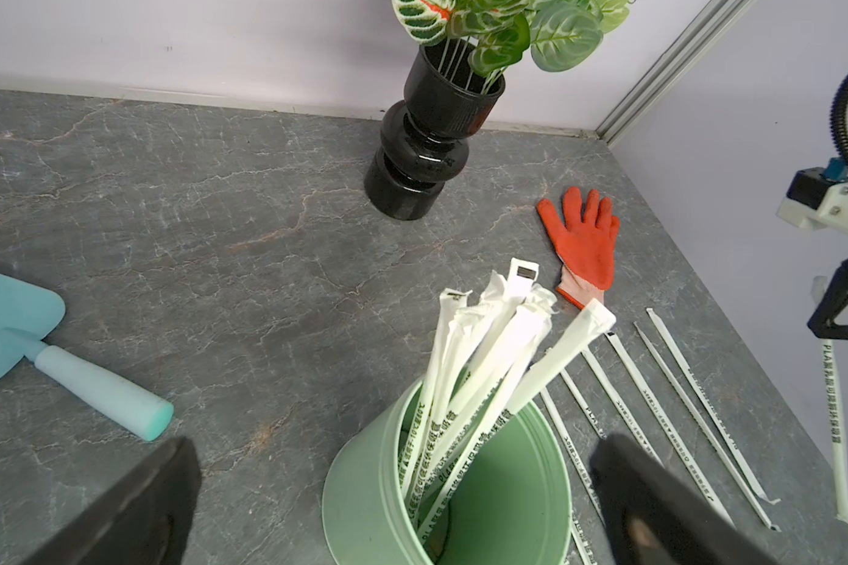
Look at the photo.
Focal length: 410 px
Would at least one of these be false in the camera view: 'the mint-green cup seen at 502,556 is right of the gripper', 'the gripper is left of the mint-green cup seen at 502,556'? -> no
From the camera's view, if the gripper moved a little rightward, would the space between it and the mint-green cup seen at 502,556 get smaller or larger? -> smaller
